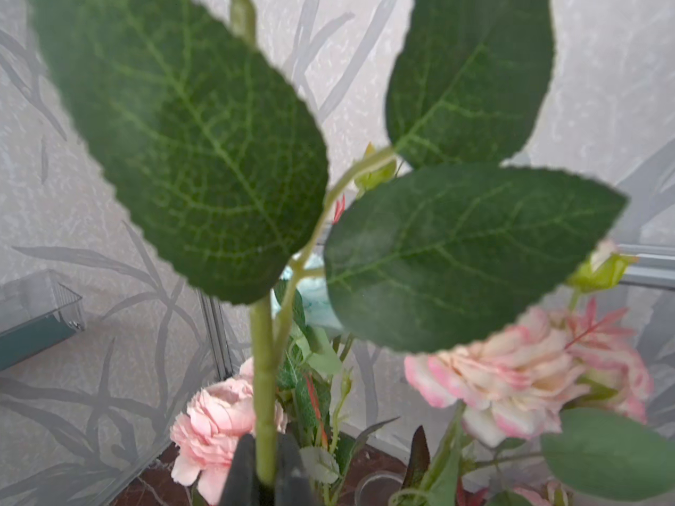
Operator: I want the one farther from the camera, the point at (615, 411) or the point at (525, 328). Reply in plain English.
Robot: The point at (615, 411).
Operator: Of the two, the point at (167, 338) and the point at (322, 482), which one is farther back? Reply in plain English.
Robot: The point at (167, 338) is farther.
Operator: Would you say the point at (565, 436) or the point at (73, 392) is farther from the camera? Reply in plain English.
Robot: The point at (73, 392), by depth.
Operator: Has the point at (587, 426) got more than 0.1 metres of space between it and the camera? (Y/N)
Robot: Y
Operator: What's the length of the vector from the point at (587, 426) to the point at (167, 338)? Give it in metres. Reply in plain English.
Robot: Around 0.756 metres, point to point.
